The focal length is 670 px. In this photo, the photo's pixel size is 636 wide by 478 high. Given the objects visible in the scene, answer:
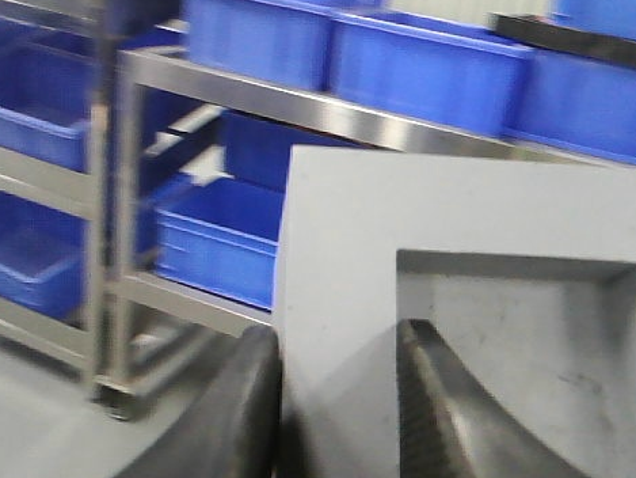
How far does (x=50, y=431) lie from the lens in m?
1.607

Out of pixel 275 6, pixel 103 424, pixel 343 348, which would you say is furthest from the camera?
pixel 103 424

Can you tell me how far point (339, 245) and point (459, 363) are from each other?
0.038 meters

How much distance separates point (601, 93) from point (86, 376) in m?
1.338

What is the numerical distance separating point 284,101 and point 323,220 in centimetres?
115.3

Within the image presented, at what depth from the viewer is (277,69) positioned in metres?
1.391

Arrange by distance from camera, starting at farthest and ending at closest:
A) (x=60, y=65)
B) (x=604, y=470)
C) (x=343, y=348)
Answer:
1. (x=60, y=65)
2. (x=604, y=470)
3. (x=343, y=348)

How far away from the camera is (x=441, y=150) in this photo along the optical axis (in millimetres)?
1165

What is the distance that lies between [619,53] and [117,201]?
41.61 inches

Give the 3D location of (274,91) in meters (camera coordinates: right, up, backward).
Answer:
(-0.082, 0.278, -1.257)

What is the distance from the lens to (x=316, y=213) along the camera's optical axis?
0.136 metres

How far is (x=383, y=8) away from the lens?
153.7 centimetres

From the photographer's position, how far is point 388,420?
13.6 centimetres

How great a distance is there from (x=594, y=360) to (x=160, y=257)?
4.889 ft

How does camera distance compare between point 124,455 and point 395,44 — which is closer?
point 395,44

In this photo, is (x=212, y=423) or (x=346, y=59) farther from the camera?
(x=346, y=59)

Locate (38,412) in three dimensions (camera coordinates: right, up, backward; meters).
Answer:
(-0.664, -0.410, -1.659)

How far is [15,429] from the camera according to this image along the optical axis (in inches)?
62.81

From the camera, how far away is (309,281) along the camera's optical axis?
0.126 m

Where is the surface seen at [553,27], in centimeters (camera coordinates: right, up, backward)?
(43.3, 38.7, -120.6)

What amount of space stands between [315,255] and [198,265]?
4.668ft

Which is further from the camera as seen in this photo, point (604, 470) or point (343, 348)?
point (604, 470)

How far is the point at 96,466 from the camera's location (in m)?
1.529
